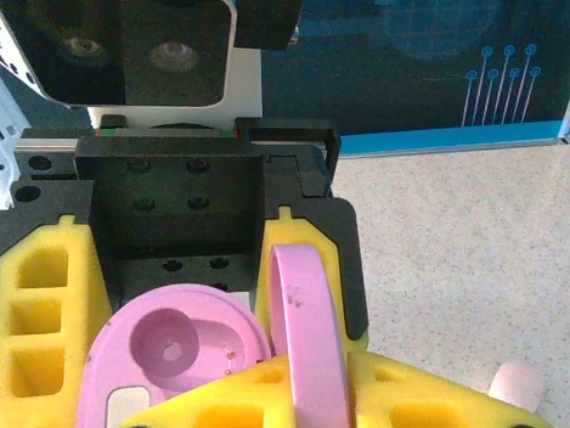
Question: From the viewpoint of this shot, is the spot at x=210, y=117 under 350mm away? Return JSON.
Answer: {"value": true}

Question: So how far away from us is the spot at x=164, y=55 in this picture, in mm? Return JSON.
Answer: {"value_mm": 101}

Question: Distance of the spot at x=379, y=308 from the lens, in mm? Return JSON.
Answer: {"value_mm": 522}

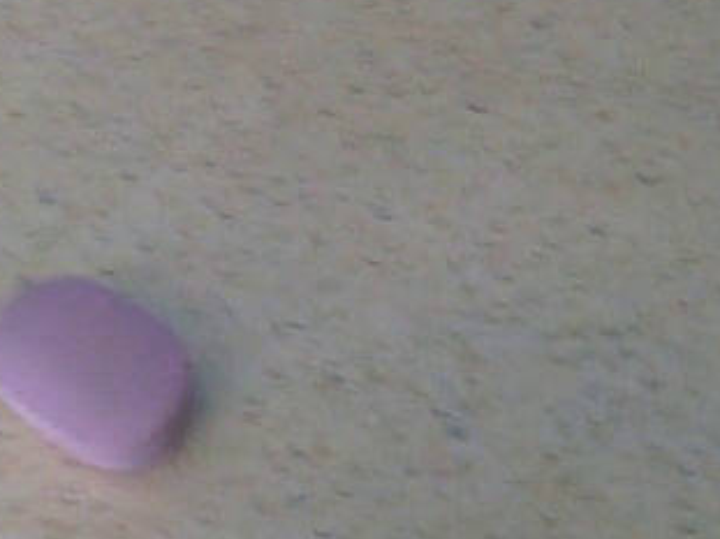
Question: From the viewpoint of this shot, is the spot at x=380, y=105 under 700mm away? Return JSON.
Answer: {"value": true}

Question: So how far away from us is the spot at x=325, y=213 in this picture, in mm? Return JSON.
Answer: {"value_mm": 287}

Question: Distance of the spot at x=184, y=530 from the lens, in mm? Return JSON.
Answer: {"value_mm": 229}

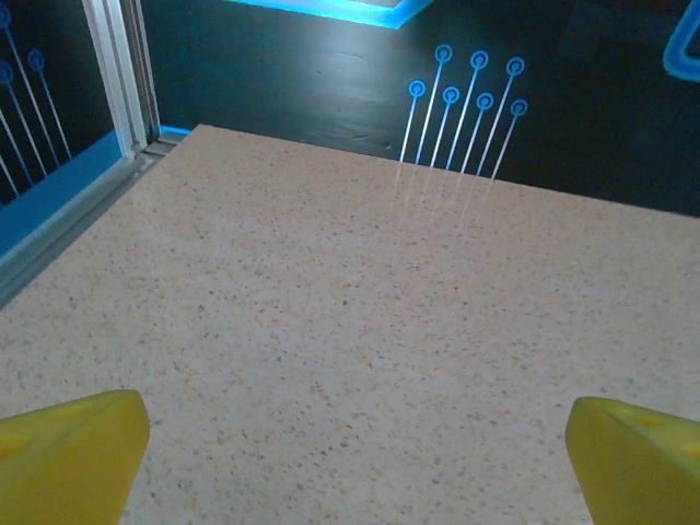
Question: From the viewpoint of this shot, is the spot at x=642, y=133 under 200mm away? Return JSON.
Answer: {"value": false}

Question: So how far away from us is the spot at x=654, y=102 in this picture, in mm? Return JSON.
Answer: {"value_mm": 430}

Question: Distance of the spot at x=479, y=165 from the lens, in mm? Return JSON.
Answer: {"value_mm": 498}

